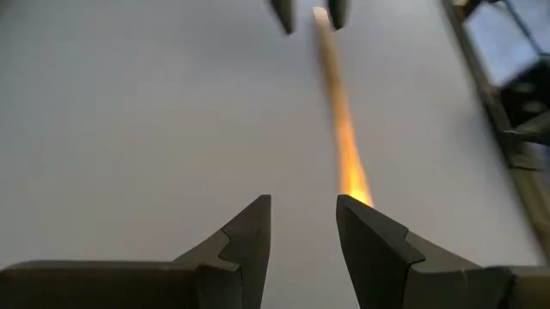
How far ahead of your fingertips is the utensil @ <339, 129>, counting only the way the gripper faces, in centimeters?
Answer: approx. 9.2 cm
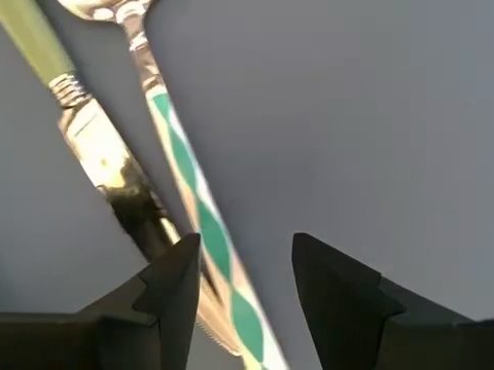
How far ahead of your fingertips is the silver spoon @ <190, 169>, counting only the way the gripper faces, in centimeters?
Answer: approx. 1.3 cm
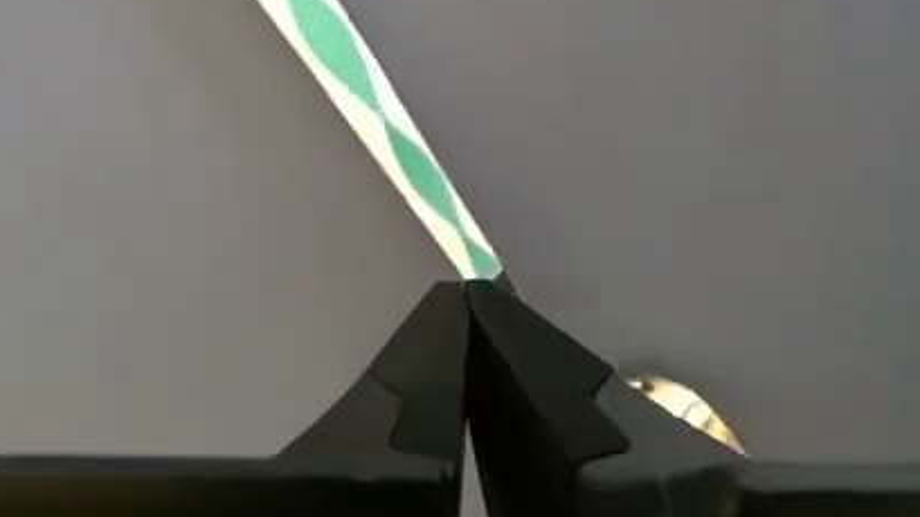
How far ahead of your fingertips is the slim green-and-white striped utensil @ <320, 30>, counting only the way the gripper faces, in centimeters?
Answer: approx. 2.6 cm
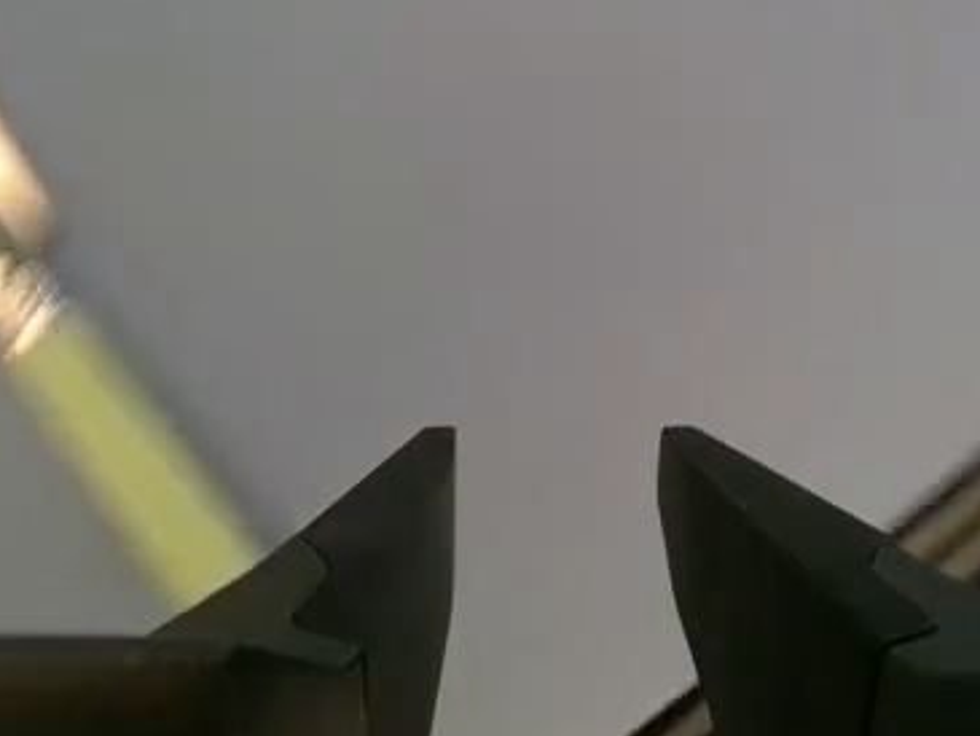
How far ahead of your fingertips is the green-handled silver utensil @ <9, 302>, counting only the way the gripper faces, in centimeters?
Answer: approx. 4.1 cm
